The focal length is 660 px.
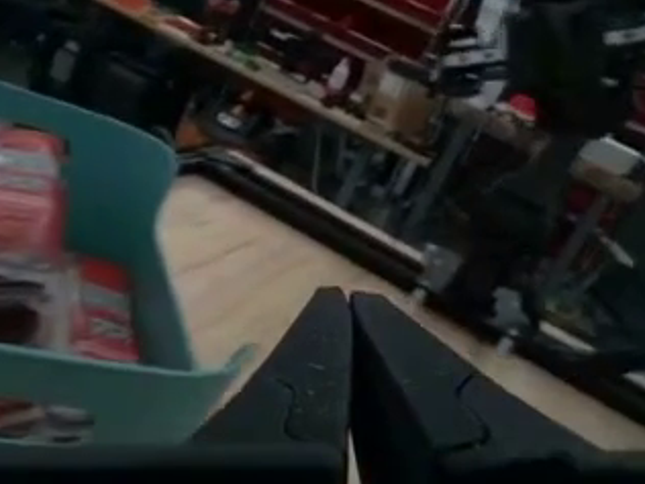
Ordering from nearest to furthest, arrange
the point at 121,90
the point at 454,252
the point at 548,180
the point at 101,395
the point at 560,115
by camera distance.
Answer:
the point at 101,395 → the point at 560,115 → the point at 548,180 → the point at 454,252 → the point at 121,90

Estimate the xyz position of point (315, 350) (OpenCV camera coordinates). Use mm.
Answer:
(-1, 13, 83)

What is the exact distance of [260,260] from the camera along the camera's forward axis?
26.27 inches

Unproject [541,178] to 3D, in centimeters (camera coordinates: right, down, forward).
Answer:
(24.1, -7.0, 73.8)

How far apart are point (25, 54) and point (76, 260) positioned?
13.080 feet

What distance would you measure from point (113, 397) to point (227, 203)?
0.581 meters

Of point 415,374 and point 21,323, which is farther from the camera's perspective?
point 21,323

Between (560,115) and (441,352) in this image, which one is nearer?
(441,352)

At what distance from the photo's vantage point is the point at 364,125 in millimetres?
2999

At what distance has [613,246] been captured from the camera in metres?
3.352

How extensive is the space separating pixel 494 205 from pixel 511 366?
172mm

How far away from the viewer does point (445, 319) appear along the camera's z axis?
0.750m

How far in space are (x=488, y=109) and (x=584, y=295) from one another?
137.3cm

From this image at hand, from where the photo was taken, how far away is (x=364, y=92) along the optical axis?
3238mm

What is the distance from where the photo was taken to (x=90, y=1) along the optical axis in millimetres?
3153

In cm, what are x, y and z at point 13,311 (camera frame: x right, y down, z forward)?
(-12.3, 2.8, 25.9)

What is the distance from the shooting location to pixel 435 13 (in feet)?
13.683

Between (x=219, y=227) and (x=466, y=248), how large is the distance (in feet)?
0.940

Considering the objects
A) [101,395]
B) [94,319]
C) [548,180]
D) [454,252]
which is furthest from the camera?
[454,252]

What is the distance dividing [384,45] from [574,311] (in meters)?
1.992

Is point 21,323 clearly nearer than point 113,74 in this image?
Yes

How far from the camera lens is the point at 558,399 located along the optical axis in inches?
26.96

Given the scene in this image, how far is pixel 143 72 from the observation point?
296.6cm
